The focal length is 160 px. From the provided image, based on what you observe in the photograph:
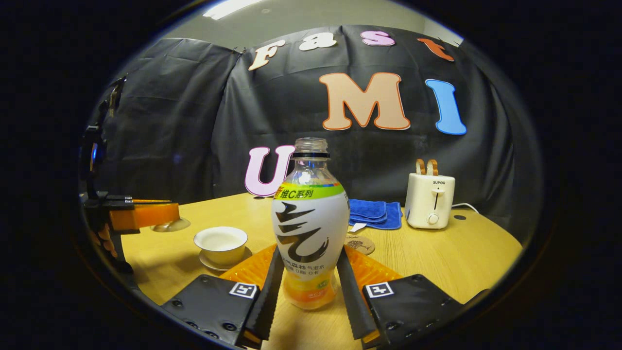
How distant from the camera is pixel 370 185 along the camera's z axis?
0.59 meters

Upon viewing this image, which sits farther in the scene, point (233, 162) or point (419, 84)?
point (233, 162)

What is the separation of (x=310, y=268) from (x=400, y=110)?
24.70 inches

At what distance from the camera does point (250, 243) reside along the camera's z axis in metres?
0.29

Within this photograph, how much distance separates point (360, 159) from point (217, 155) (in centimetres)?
76.9

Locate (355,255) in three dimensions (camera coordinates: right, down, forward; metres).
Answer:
(0.036, 0.073, 0.111)

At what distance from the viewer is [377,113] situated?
1.685 ft

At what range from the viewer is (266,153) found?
70.8cm

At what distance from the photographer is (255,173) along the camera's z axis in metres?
0.71

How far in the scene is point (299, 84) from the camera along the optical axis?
24.09 inches

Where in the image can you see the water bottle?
(309, 228)

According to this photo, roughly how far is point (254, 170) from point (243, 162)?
10.4 cm

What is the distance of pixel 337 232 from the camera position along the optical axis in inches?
3.82

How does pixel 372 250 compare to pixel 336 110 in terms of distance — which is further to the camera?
pixel 336 110

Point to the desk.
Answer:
(461,258)

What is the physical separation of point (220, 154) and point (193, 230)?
549mm

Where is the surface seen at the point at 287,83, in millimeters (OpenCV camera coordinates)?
(-124, -541, 630)

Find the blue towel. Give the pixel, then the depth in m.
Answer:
(376, 214), 0.459 m

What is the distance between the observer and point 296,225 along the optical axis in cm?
9.0

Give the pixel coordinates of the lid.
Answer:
(170, 224)

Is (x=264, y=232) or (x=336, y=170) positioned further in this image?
(x=336, y=170)
